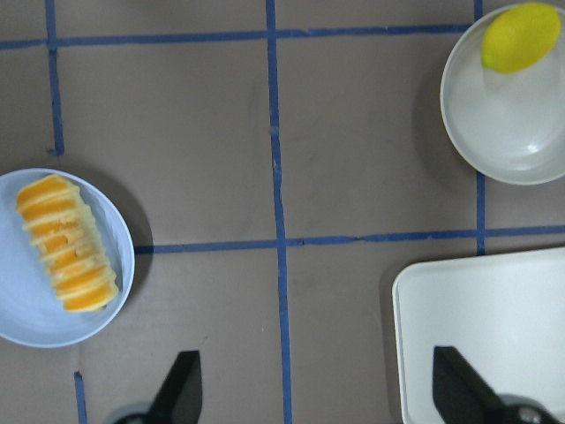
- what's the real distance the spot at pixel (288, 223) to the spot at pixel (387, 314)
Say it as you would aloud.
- sixteen centimetres
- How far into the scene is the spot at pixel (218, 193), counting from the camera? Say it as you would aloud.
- forty-seven centimetres
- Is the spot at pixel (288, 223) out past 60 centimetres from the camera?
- no
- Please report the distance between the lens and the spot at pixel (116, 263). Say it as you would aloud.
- forty-seven centimetres
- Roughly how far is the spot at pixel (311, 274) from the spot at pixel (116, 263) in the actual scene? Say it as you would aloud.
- twenty-three centimetres
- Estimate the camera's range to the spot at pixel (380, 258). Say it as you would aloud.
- forty-nine centimetres
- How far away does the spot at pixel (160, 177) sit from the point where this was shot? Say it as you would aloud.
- forty-seven centimetres
